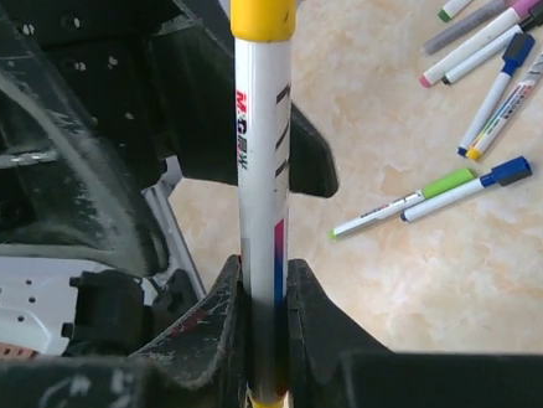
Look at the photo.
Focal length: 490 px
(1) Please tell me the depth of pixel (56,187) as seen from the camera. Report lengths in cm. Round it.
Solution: Looks like 12cm.
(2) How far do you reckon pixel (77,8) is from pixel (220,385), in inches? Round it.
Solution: Around 5in.
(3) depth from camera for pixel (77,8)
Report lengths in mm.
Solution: The camera is 148mm from pixel (77,8).
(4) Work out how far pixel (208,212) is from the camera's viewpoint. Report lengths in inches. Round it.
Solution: About 25in from the camera.
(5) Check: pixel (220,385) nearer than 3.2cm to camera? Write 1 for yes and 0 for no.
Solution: 0
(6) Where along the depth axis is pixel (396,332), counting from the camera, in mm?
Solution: Its depth is about 373mm.
